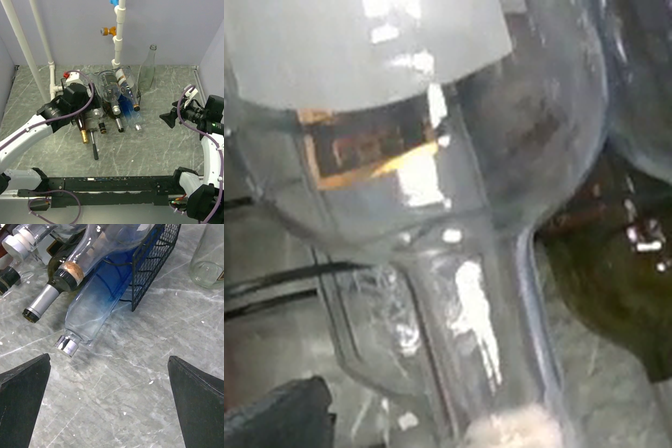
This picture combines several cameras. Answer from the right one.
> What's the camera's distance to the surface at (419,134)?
20.9 centimeters
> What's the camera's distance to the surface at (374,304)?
29.7 centimeters
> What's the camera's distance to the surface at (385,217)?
21.4 centimeters
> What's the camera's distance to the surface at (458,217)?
21.3 centimeters
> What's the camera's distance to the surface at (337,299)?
30.4 centimeters
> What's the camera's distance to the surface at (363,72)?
21.0 centimeters
